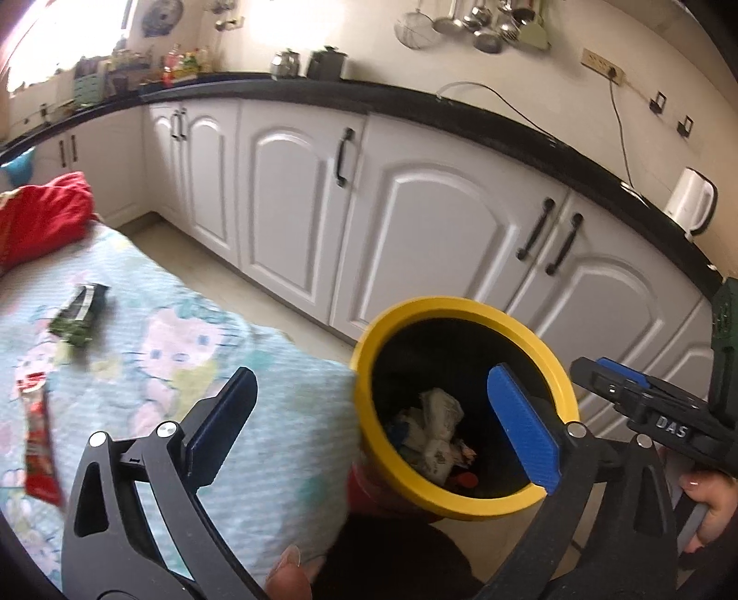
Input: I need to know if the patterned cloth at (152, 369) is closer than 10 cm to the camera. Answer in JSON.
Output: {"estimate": false}
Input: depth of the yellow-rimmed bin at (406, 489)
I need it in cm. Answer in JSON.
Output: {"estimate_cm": 17.6}
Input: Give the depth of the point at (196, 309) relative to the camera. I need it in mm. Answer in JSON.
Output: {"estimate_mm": 203}
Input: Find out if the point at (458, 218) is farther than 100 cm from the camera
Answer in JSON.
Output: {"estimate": false}
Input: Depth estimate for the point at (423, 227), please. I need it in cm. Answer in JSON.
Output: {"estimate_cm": 53.7}
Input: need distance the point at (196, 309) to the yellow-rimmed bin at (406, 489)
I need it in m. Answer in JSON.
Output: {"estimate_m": 0.218}
